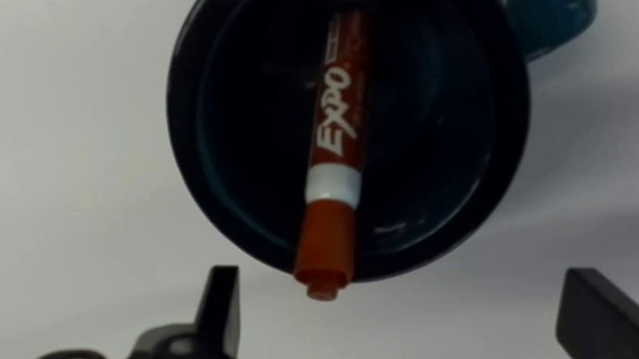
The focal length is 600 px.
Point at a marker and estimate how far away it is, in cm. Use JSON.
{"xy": [335, 154], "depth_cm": 18.5}
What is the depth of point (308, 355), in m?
0.316
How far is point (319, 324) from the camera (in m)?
0.308
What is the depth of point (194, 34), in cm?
16.5
